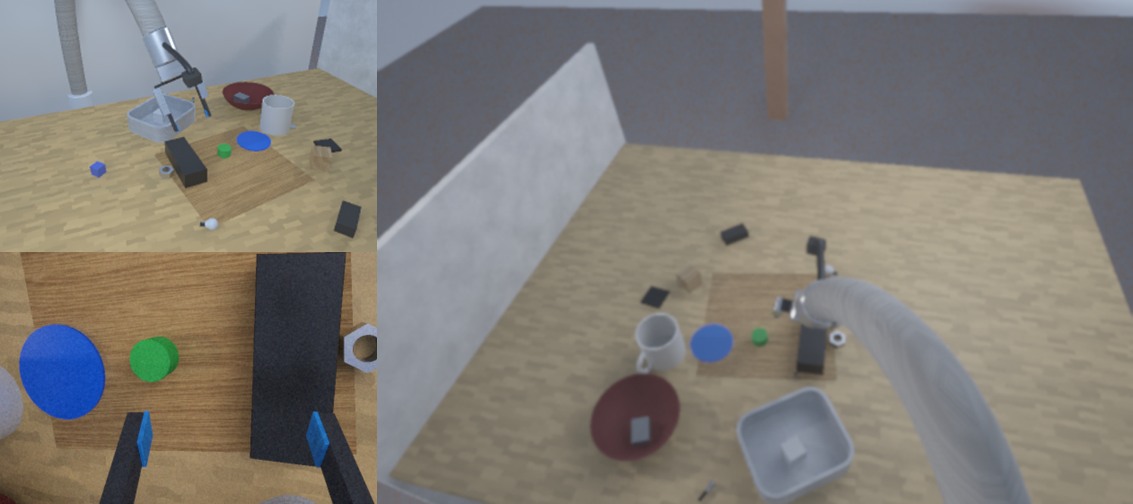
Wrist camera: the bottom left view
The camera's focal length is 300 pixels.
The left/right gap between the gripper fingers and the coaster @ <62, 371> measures 159 mm left.
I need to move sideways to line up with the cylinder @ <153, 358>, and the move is 59 mm left.
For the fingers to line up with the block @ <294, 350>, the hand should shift 47 mm right.
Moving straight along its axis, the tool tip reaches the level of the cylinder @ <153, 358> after 101 mm.
